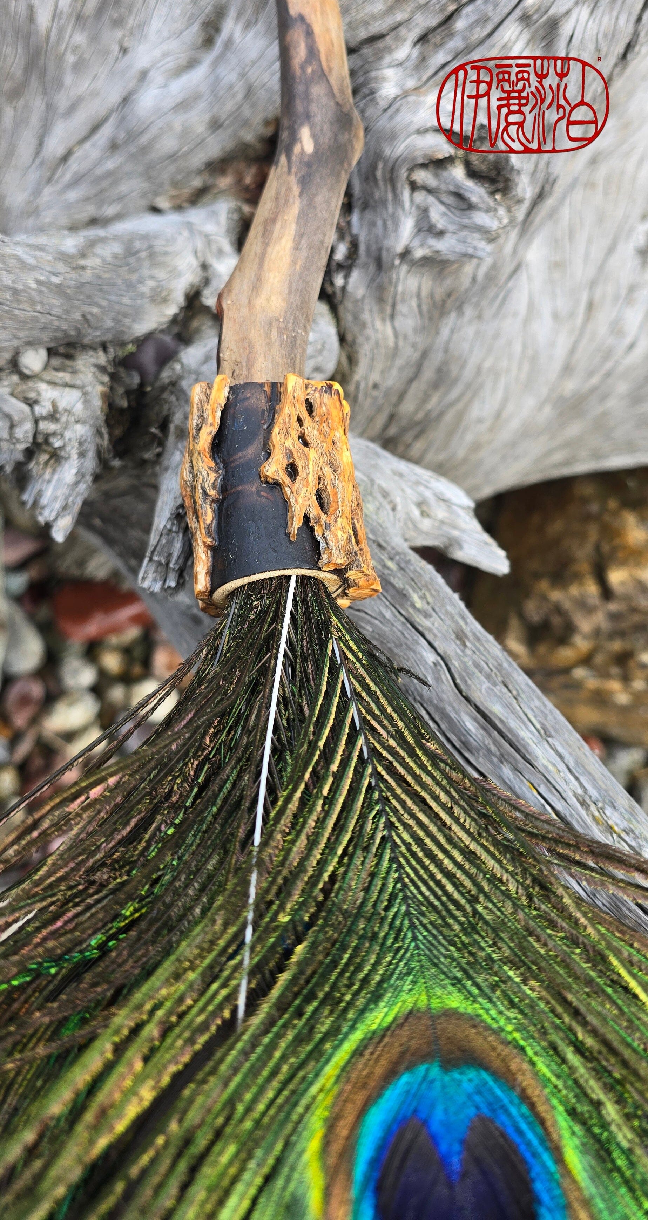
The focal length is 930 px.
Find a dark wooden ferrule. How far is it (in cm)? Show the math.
Location: (253, 499)
Edges: (243, 384), (260, 577)
Apparent size = sqrt((260 - 243)**2 + (577 - 384)**2) = 194 px
Physical size ~ 3.9 cm
Depth = focal length * physical size / apparent size = 930 * 3.9 / 194 = 18.7 cm
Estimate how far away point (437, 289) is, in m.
0.272
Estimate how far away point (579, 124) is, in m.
0.258
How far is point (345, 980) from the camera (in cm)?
13.4
